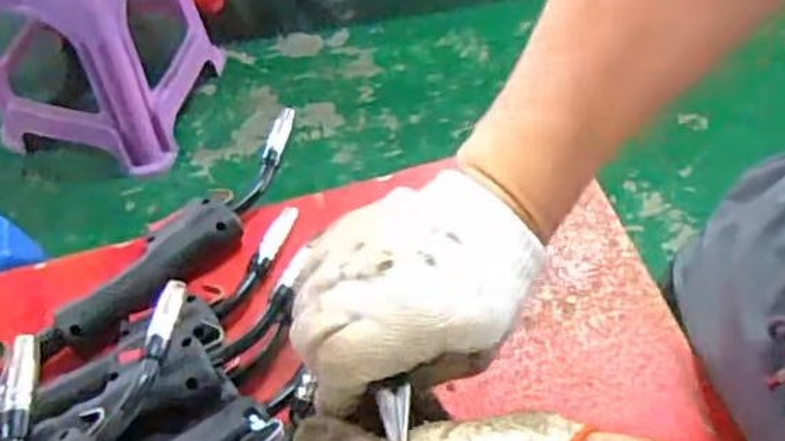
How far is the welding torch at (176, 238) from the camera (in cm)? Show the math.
Edge pixels: (42, 342), (294, 115)
Real span ≈ 27.4 cm
Span in pixels = √((294 − 42)² + (342 − 115)²) = 339 px
Focal length ≈ 790 px
Depth = focal length × real span ÷ span in pixels = 790 × 27.4 ÷ 339 = 63.9 cm
